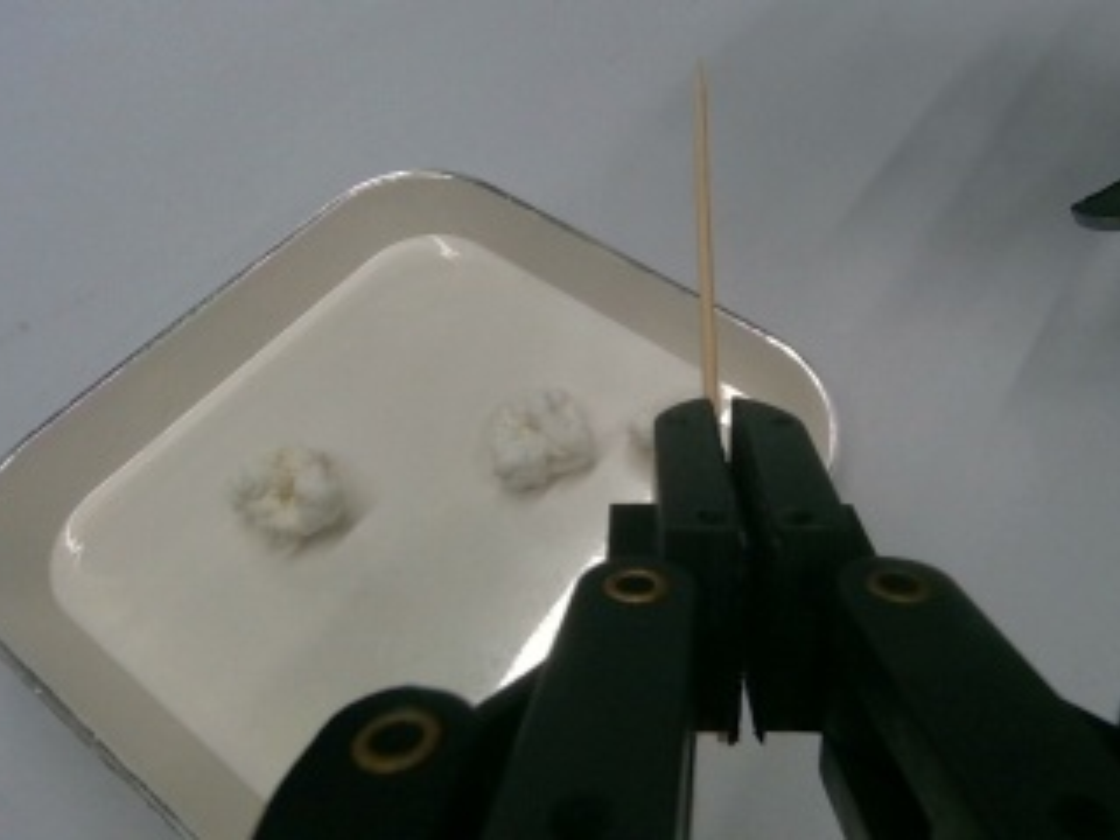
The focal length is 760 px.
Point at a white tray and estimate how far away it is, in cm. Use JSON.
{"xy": [435, 302], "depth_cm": 21.1}
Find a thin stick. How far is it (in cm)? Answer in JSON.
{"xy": [701, 120], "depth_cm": 24.9}
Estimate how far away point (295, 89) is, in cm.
26.1
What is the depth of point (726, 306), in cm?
21.2
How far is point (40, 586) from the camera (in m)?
0.164
